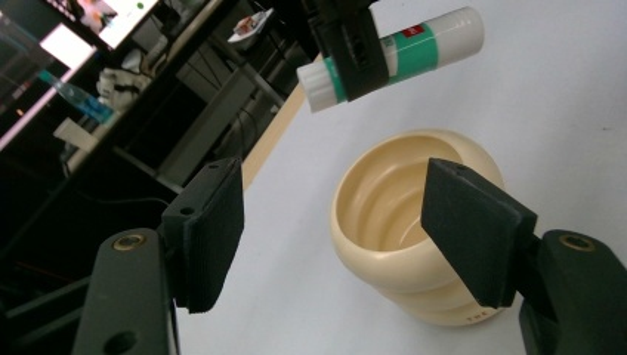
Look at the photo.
3D distance between the spot at pixel column 129, row 74 and the spot at pixel column 567, row 17: 1.2 meters
the spot at pixel column 30, row 107 camera distance: 1.4 meters
the spot at pixel column 129, row 74 z-depth: 1.1 meters
the spot at pixel column 76, row 24 distance from lens: 1.2 meters
more distant: the spot at pixel column 83, row 249 or the spot at pixel column 567, row 17: The spot at pixel column 83, row 249
